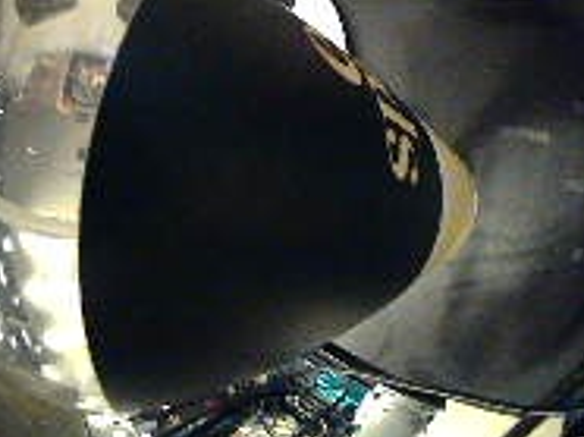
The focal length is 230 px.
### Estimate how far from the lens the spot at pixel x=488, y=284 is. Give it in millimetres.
The spot at pixel x=488, y=284 sits about 192 mm away.

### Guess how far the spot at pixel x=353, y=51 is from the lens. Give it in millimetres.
It's about 262 mm away.

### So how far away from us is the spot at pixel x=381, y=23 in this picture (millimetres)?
Somewhere near 224 mm.

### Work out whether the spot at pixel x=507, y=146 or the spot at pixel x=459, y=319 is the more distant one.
The more distant is the spot at pixel x=459, y=319.

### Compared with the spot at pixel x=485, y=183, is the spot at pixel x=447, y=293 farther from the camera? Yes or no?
Yes

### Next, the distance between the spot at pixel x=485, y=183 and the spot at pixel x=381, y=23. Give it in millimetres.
About 239 mm, straight-line.

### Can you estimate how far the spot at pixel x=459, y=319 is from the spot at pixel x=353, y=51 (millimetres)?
Just about 360 mm.

